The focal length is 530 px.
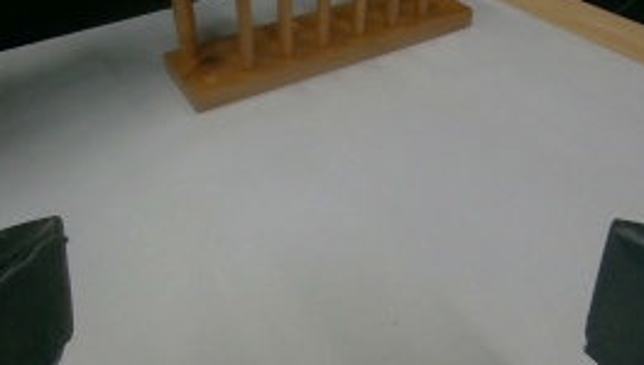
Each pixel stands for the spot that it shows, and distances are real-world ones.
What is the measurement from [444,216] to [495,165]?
0.184 ft

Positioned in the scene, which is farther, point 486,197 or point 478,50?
point 478,50

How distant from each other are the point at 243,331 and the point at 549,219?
169mm

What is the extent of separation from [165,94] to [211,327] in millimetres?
204

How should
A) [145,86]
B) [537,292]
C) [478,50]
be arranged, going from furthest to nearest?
[478,50] > [145,86] > [537,292]

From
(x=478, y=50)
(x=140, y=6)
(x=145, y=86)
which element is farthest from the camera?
(x=140, y=6)

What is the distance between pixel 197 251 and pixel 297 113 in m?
0.132

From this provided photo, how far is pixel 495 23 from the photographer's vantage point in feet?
1.505

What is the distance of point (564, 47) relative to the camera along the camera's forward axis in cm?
42.6

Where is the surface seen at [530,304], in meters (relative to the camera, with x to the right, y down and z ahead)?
(0.093, 0.055, 0.246)

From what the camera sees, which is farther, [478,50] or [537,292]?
[478,50]

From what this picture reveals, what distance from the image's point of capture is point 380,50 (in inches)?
16.34

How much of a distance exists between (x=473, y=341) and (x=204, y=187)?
0.165 meters

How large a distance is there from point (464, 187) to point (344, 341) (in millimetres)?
122

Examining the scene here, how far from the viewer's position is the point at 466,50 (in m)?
0.424

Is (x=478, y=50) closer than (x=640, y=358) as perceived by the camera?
No

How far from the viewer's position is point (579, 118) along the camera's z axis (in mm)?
355

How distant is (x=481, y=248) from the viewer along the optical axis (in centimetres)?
27.1

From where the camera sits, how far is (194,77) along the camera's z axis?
0.370 metres

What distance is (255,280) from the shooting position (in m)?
0.254

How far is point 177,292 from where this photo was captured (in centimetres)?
24.8

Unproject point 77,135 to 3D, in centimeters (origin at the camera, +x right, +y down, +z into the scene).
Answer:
(-16.3, -3.1, 34.2)

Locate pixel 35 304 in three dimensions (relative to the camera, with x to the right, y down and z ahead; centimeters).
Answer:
(-4.1, 1.8, 7.2)
